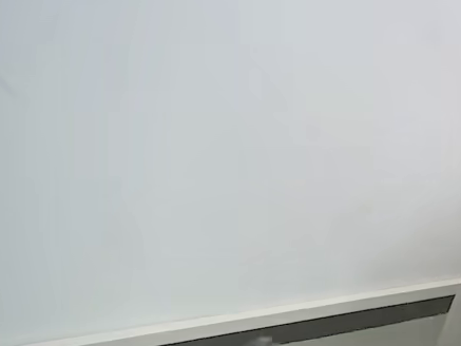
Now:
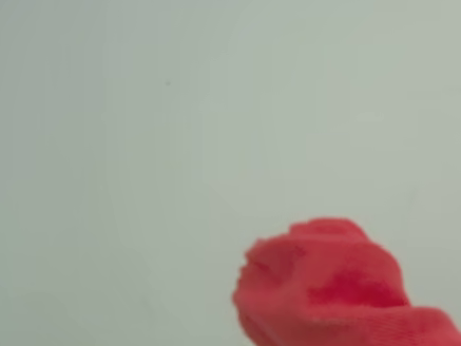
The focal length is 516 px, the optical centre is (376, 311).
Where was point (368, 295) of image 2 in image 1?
moved
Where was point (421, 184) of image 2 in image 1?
out of view
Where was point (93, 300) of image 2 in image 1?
out of view
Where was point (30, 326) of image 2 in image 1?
out of view
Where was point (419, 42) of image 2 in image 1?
out of view
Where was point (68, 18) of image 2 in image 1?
out of view
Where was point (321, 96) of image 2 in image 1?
out of view
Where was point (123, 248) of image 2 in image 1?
out of view
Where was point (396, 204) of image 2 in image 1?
out of view
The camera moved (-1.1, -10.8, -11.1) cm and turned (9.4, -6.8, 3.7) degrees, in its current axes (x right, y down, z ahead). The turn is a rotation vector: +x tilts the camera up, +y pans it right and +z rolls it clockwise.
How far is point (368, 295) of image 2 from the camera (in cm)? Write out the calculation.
Same point in image 1: it moved, so can't triangulate
Depth by eye ≈ 9.0 cm
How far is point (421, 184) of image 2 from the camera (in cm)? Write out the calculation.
Same point in image 1: out of view, so can't triangulate
Depth by eye ≈ 66.5 cm
